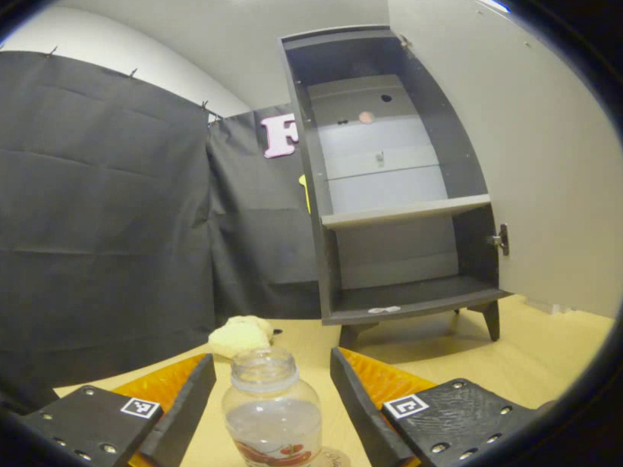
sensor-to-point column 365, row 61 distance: 0.671 meters.
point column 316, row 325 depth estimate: 0.819 meters.
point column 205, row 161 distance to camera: 1.332 meters.
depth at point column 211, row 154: 1.301 meters.
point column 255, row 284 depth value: 1.117 meters.
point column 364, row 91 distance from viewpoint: 0.784 meters.
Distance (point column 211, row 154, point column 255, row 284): 0.910 meters.
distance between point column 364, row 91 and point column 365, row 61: 0.145 meters.
